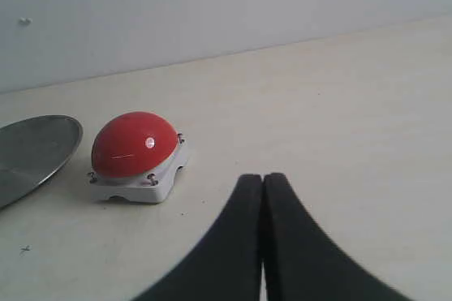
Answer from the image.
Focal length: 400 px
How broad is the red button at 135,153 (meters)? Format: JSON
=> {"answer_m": 0.100}
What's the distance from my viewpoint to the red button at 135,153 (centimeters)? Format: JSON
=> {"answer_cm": 40.3}
